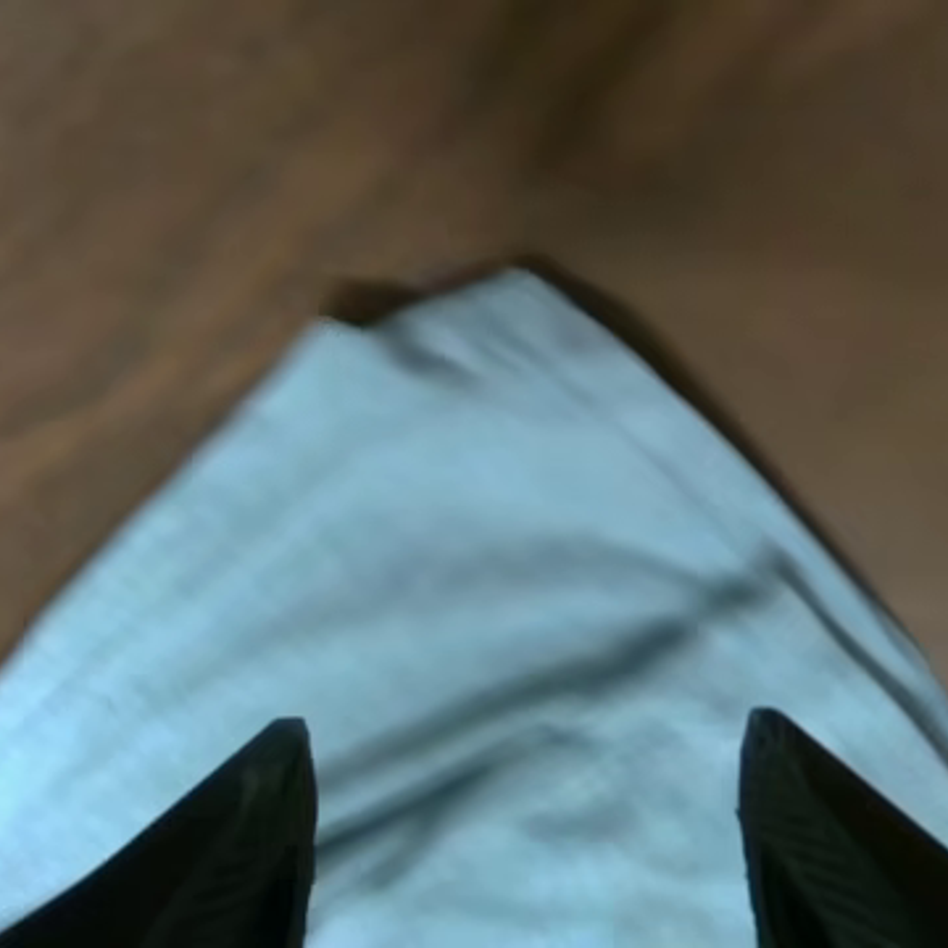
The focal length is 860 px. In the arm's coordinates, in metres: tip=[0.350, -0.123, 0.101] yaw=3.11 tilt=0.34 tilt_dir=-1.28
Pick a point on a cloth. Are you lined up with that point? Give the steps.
Cloth: at (467, 562)
Where the gripper would land: (573, 565)
Gap right in the picture ≈ -0.026 m
Gap up in the picture ≈ 0.000 m
Picture right, in the arm's axes = (cos(yaw), sin(yaw)) = (cos(3.11), sin(3.11)) = (-1.000, 0.032)
Picture up, in the arm's axes = (-sin(yaw), cos(yaw)) = (-0.032, -1.000)
Move = gap right * picture right + gap up * picture up = -0.026 * (-1.000, 0.032) + 0.000 * (-0.032, -1.000) = (0.026, -0.001) m
New position = tip + move = (0.350, -0.123) + (0.026, -0.001) = (0.376, -0.124) m
Distance to move = sqrt(0.026^2 + (-0.001)^2) = 0.026 m
Lined up (within 0.02 m)? 0.026 >= 0.02, so no
